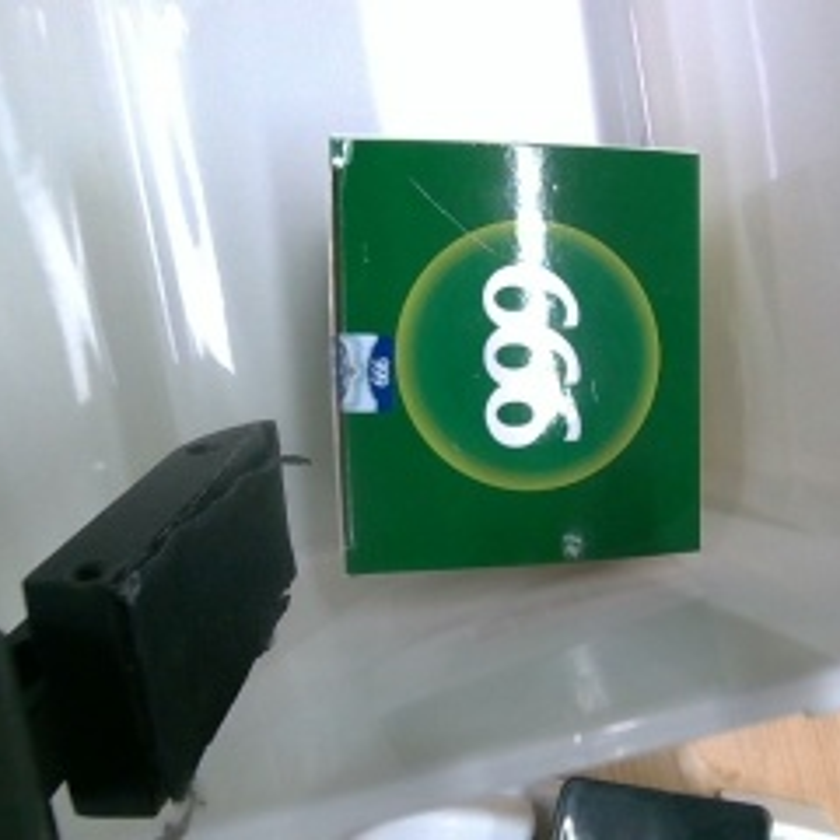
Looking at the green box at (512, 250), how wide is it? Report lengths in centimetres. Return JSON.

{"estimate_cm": 7.2}

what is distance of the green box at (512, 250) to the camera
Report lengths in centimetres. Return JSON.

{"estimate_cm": 14.9}

